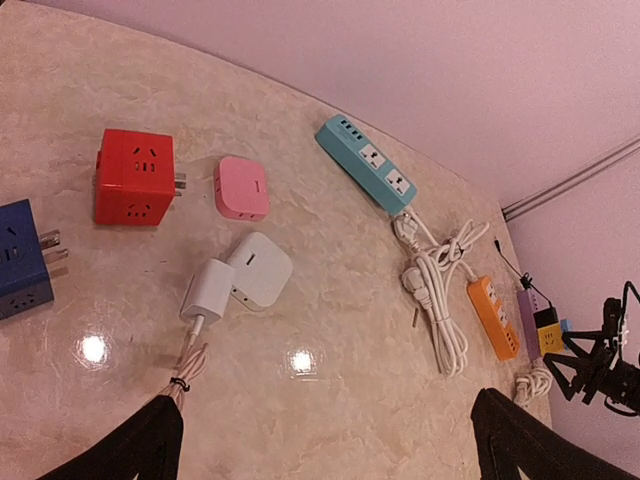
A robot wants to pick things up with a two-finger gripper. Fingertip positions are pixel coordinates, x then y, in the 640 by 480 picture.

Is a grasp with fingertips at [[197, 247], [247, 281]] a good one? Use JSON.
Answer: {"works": false, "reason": "slips"}

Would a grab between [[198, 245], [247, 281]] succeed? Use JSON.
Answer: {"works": false, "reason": "slips"}

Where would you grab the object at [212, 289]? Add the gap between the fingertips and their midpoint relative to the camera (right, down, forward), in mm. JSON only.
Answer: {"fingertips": [[176, 326], [217, 343]], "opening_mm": 37, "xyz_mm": [-99, 76, 265]}

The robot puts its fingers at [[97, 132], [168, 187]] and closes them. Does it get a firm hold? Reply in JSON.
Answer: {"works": false, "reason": "finger_hits_object"}

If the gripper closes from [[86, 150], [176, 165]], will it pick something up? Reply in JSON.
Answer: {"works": true}

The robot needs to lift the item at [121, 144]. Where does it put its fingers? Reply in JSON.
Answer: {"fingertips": [[85, 161], [178, 197]]}

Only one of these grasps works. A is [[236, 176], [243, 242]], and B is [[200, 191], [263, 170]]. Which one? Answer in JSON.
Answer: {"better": "B", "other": "finger_hits_object"}

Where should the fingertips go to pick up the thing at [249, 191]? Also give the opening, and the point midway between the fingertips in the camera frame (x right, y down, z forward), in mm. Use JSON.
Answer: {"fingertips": [[214, 161], [265, 224]], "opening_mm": 85, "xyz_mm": [-85, -50, 358]}

